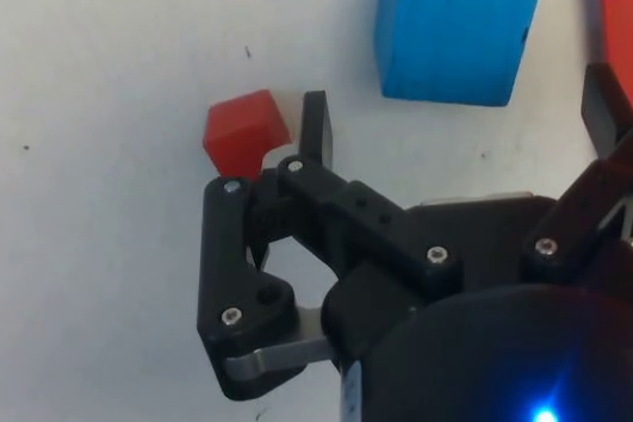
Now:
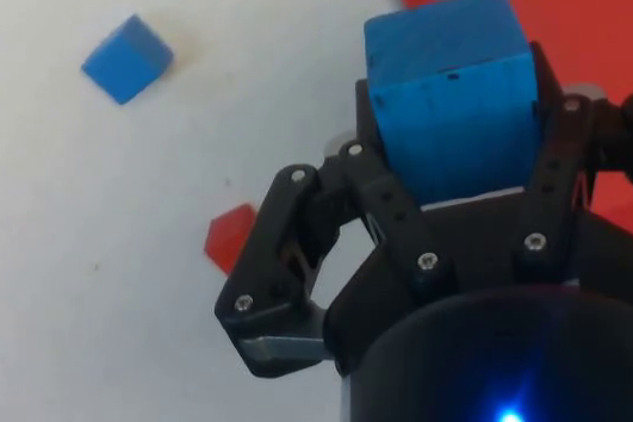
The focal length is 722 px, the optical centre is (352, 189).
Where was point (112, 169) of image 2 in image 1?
[84, 3]
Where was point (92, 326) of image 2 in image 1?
[0, 235]
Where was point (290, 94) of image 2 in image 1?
out of view
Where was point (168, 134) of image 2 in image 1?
out of view
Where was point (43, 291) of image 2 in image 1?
out of view
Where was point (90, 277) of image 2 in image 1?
[12, 163]
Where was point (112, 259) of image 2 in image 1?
[52, 141]
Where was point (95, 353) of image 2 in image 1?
out of view
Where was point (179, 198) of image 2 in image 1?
[173, 66]
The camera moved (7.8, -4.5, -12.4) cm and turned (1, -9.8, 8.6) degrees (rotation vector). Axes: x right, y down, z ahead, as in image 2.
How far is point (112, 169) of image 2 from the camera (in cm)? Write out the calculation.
In image 1: (84, 3)
Lens distortion: small
Without the rotation = (84, 3) rotated by (-1, 9.8, -8.6) degrees = (196, 56)
Disparity in y = 56 - 169 = -113 px
Pixels from centre = 56 - 189 = -133 px
Depth = (focal length * move down - pixels from centre * move ahead) / disparity = (722 * (-4.5) - (-133) * (-12.4)) / (-113) = (-3249 - 1649.2) / (-113) = -4898.2 / (-113) = 43.3 cm
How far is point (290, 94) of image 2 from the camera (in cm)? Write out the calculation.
In image 1: out of view, so can't triangulate
Depth by eye ≈ 40.8 cm
